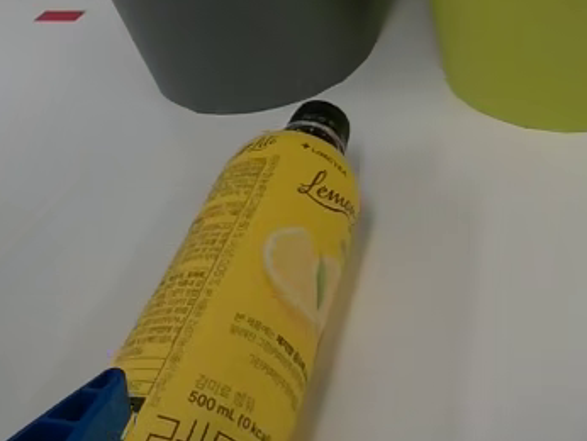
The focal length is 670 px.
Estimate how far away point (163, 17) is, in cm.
37.6
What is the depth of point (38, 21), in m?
0.582
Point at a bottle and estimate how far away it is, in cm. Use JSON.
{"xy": [218, 377], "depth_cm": 20.0}
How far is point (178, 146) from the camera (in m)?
0.403
